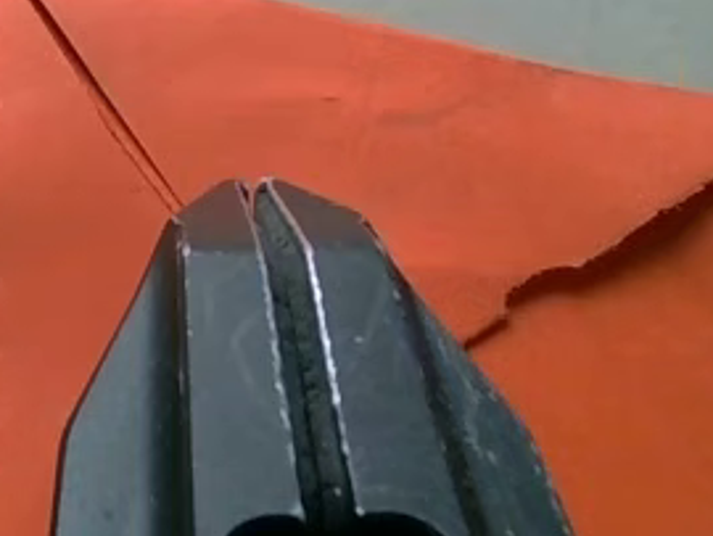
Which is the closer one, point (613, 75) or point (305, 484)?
point (305, 484)

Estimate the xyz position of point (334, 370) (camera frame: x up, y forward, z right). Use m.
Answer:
(-0.006, 0.068, -0.002)

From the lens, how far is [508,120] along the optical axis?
0.390ft

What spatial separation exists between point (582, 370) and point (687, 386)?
1.1 cm

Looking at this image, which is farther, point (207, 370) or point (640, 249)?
point (640, 249)

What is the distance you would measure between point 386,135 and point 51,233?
38 millimetres

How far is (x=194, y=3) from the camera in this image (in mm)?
122

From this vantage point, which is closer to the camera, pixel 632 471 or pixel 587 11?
pixel 632 471

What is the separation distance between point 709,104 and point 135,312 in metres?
0.08

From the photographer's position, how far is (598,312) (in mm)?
110

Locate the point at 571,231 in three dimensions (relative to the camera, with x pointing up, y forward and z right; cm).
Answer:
(0.4, 11.3, 2.2)

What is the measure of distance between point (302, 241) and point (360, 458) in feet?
0.07

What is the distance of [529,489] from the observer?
0.07 metres

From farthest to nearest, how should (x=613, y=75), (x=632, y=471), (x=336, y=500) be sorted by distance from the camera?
1. (x=613, y=75)
2. (x=632, y=471)
3. (x=336, y=500)

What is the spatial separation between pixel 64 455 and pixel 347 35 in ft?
0.24

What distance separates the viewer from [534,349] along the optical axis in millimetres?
106

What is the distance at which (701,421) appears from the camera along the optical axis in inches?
4.23

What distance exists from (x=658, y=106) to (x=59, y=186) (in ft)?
0.23

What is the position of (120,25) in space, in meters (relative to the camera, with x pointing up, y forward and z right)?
(0.028, 0.117, -0.027)

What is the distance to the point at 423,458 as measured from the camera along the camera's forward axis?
65 mm

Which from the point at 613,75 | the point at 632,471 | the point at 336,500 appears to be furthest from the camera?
the point at 613,75

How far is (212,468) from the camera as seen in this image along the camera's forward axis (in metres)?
0.06

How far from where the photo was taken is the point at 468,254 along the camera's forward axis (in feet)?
0.36
